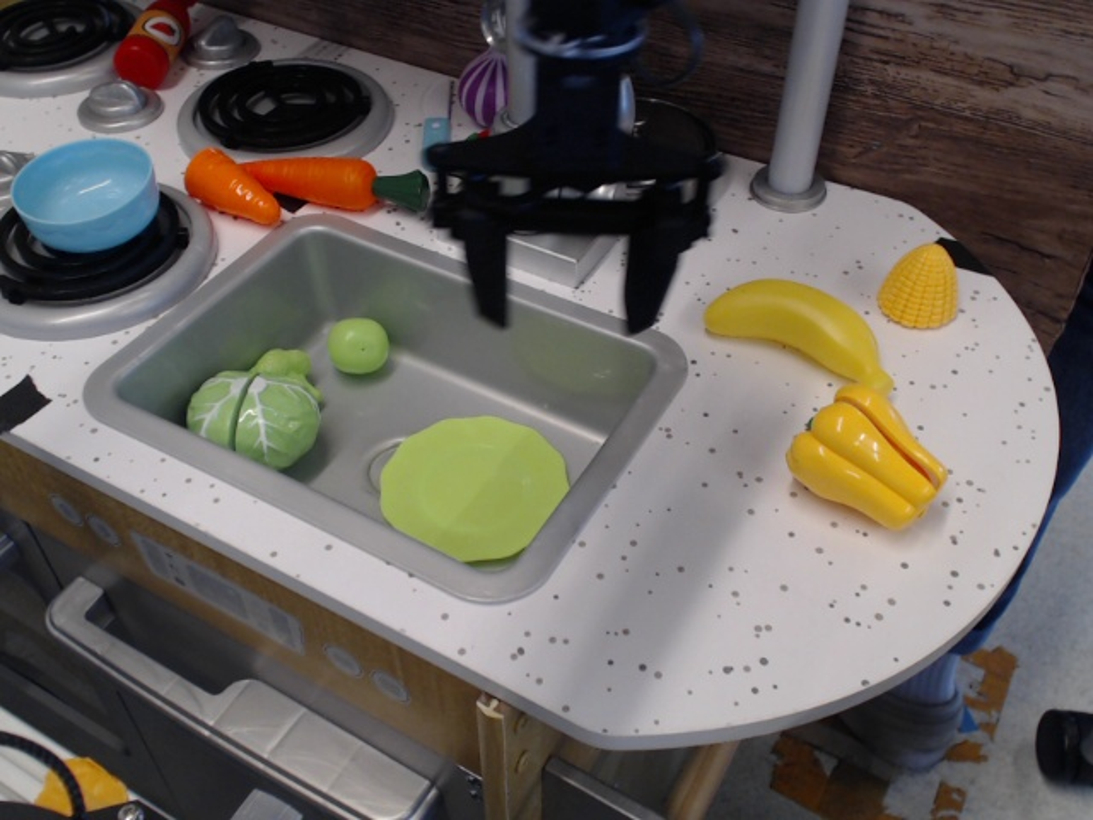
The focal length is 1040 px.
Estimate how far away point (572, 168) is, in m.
0.344
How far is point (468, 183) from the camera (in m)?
0.358
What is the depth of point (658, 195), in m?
0.358
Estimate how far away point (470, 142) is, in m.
0.357
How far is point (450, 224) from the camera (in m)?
0.366
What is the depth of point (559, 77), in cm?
32.2
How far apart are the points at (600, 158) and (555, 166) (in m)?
0.015
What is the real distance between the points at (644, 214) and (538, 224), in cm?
3.7
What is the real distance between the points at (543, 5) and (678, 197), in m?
0.081
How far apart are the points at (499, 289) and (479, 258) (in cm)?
1.6
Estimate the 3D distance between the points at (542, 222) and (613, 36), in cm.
7.5
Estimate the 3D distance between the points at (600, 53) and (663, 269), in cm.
8.6
